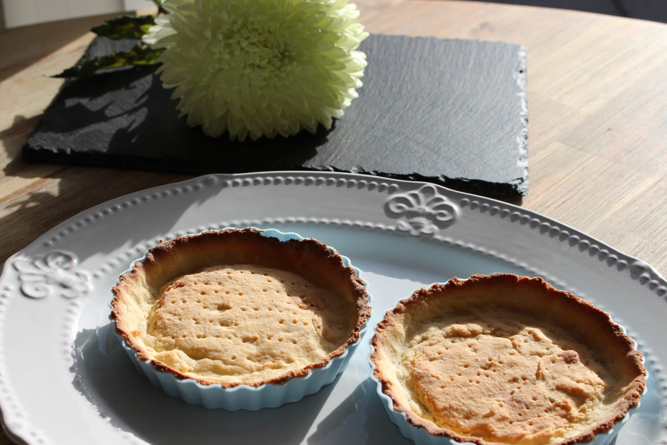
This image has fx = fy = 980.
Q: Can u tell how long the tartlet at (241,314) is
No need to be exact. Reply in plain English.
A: Approximately 0.12m.
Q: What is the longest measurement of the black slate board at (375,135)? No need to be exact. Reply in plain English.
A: Estimated 0.30m.
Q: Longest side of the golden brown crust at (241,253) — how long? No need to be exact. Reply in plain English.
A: Approximately 0.12m.
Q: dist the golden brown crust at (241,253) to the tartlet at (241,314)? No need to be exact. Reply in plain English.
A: That's roughly 0.04m.
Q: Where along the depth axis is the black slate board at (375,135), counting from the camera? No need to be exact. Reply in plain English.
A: I'd say 0.60m.
